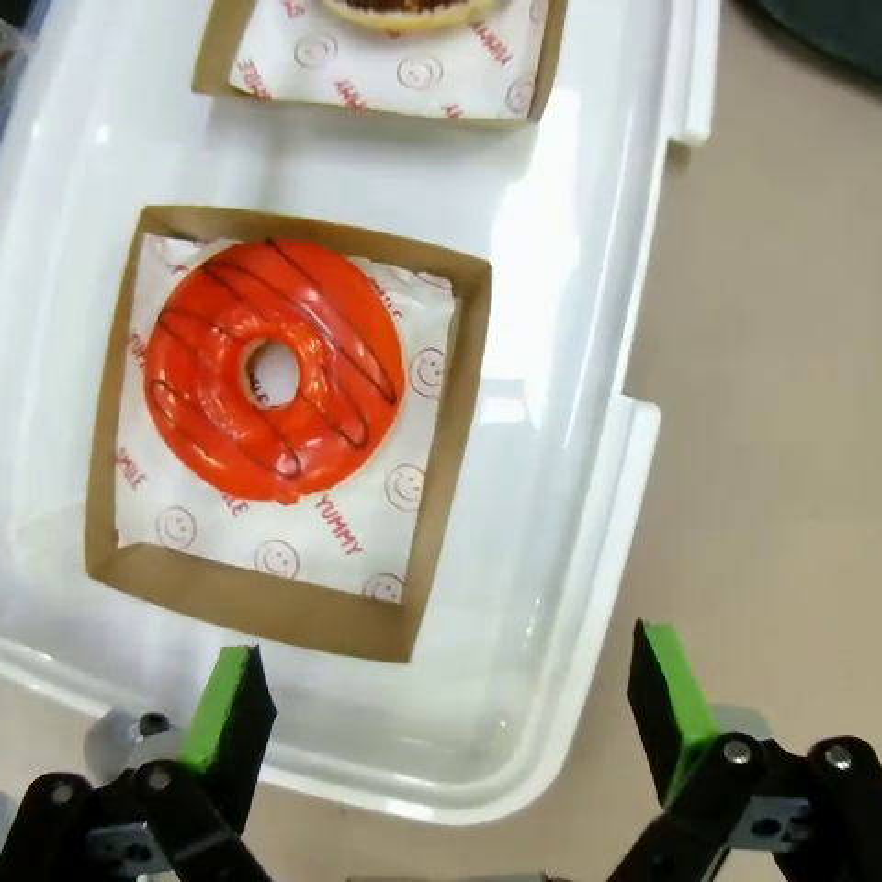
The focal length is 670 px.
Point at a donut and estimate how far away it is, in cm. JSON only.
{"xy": [296, 294], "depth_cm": 21.1}
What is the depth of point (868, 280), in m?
0.23
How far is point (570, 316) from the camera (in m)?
0.24
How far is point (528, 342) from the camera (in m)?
0.24
